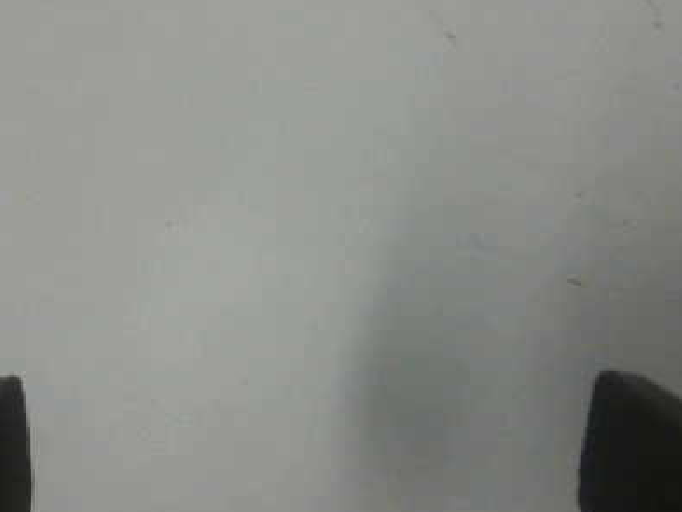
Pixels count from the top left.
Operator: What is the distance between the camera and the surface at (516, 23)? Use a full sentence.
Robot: The depth of the surface at (516, 23) is 26.4 centimeters.
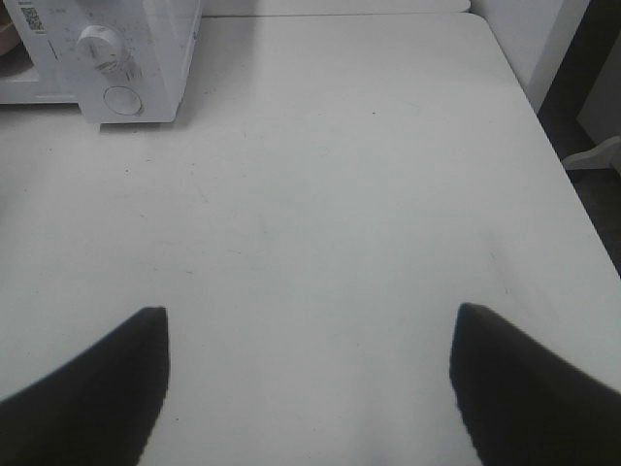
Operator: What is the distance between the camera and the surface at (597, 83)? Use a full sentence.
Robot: The depth of the surface at (597, 83) is 140.0 centimeters.
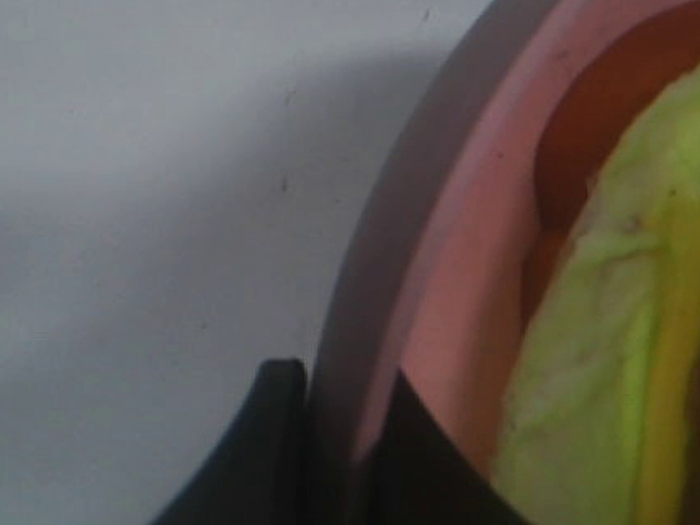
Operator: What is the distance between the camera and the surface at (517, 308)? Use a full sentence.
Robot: The depth of the surface at (517, 308) is 13.3 centimeters.
